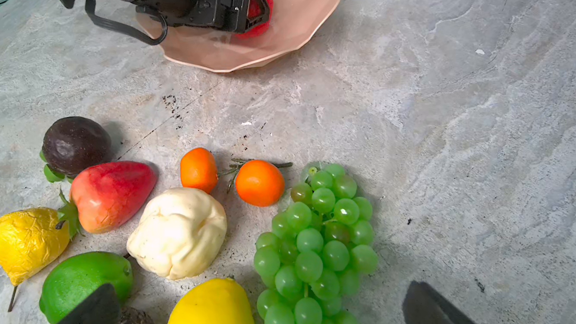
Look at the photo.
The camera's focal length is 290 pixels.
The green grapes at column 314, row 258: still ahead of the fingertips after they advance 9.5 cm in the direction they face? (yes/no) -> No.
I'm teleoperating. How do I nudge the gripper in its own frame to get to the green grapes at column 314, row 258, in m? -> Right by 0.036 m / down by 0.065 m / forward by 0.072 m.
